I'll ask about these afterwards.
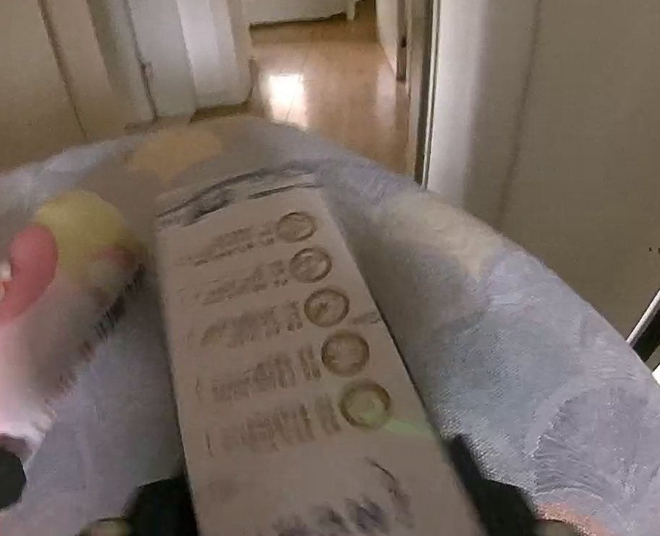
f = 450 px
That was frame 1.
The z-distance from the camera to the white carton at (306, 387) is 99 mm.
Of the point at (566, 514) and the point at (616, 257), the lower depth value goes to the point at (566, 514).
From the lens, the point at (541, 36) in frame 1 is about 668 mm away.
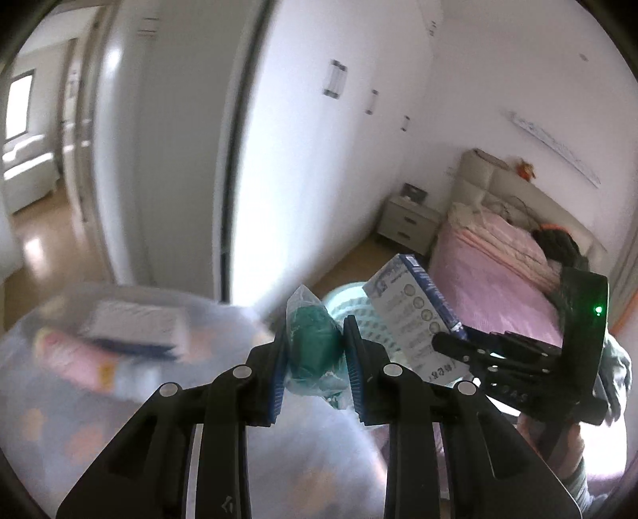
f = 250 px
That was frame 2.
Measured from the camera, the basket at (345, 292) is 430 mm away.
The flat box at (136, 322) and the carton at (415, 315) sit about 283 mm from each other.
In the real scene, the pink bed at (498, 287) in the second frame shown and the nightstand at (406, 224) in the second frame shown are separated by 1110 mm, point to point.
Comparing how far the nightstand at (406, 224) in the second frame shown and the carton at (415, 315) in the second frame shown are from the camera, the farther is the nightstand.
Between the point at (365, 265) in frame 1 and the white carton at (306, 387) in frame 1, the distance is 81 mm.
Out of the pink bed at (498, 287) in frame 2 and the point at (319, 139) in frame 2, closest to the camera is the point at (319, 139) in frame 2.
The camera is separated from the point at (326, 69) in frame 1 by 2416 mm.
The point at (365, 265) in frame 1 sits 172 mm from the camera.
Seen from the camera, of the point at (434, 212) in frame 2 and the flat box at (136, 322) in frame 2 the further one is the point at (434, 212) in frame 2.
